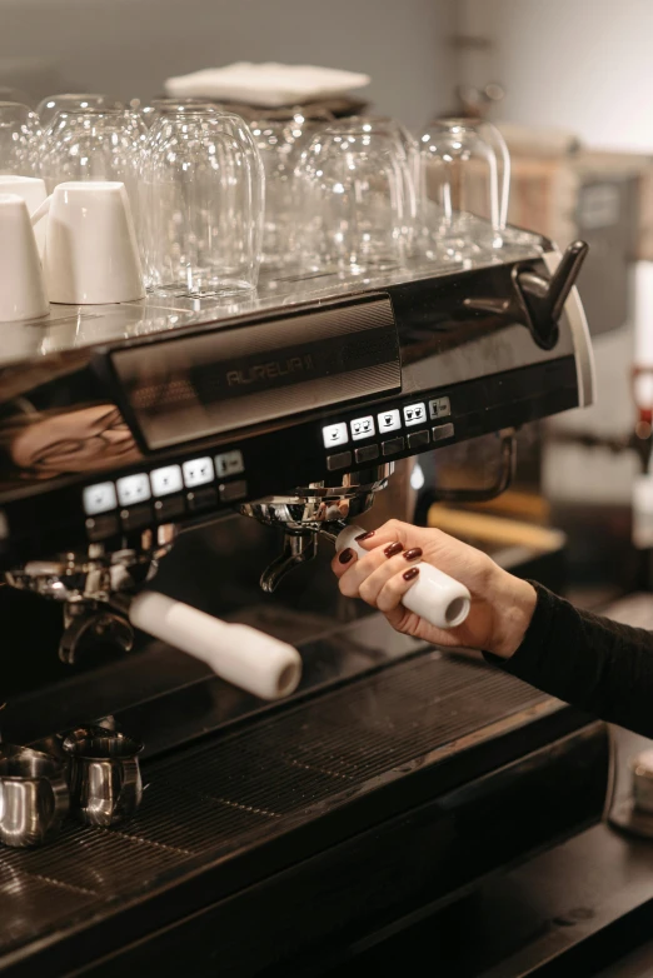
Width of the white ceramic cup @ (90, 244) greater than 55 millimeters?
Yes
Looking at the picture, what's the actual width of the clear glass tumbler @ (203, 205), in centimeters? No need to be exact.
Approximately 8 centimeters
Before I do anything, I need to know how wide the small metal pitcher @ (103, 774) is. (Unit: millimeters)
Approximately 68 millimeters
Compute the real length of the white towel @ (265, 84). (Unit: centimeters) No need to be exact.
Approximately 18 centimeters
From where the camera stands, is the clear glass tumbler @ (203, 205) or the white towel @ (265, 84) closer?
The clear glass tumbler
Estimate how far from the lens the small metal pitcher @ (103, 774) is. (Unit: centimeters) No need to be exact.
Approximately 137 centimeters
